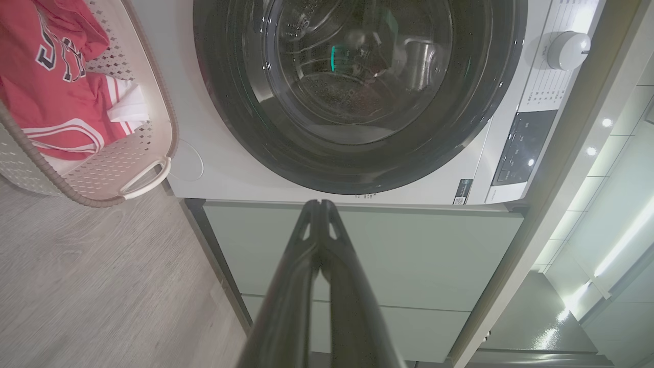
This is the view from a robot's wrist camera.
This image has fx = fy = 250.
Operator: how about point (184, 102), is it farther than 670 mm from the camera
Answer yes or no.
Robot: no
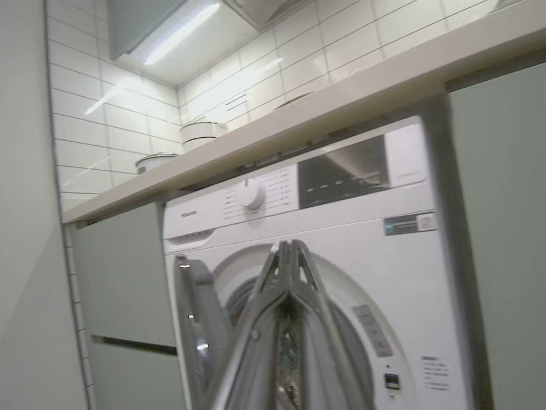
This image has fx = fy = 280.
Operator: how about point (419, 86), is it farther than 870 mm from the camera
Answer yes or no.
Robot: no
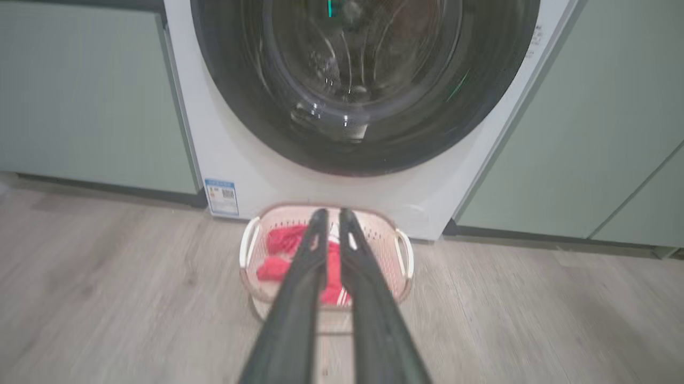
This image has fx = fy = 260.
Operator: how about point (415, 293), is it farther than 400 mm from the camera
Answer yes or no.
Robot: yes
